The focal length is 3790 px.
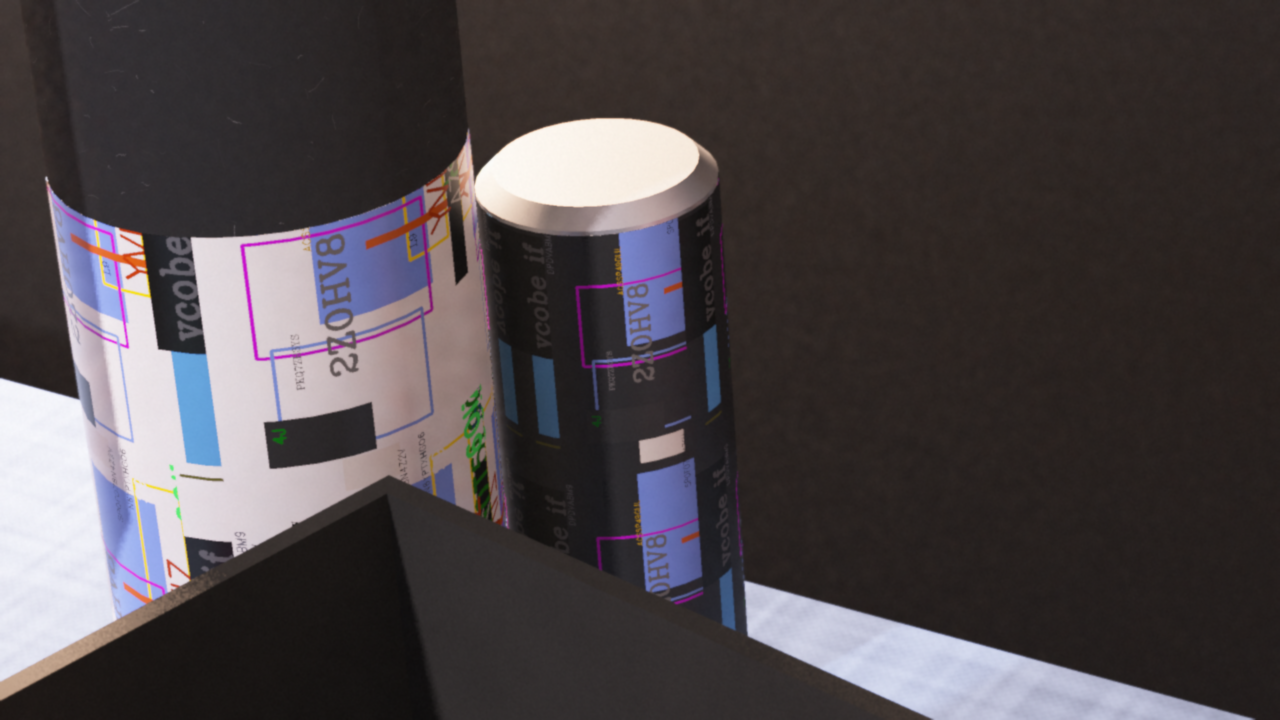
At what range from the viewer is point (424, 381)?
2.565 ft

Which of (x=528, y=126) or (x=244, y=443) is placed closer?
(x=244, y=443)

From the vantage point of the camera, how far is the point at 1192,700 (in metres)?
1.089

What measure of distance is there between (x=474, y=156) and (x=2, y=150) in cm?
20.0

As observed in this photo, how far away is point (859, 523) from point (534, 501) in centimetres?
30.5

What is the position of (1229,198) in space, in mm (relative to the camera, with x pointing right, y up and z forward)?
(157, 43, 1009)

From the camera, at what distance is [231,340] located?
76.1 cm

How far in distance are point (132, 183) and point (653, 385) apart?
0.130m

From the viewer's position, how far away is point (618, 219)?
0.801 metres

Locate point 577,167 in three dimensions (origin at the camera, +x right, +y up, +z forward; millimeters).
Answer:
(-14, 42, 820)

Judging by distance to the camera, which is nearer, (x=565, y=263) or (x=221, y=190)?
(x=221, y=190)

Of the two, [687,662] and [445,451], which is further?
[445,451]

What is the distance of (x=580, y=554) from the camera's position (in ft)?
2.751

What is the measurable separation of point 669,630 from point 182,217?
14.2 centimetres

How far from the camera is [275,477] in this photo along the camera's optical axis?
0.776 m

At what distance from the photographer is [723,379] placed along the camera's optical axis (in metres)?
0.836

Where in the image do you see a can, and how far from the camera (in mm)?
[616, 356], 814 mm

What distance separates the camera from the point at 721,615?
0.856 metres
